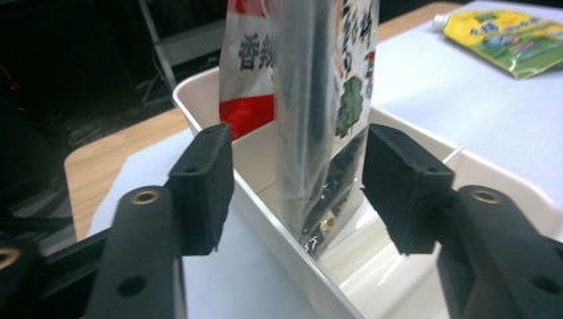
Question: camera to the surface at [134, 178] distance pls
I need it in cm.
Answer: Somewhere near 29.8 cm.

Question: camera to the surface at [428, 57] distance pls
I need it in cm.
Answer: Somewhere near 41.9 cm.

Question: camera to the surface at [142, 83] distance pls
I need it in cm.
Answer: Somewhere near 170.2 cm.

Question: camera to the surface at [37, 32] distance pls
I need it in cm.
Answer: Somewhere near 123.1 cm.

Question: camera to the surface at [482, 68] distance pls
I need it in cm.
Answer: Somewhere near 38.1 cm.

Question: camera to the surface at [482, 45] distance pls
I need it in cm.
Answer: Somewhere near 39.8 cm.

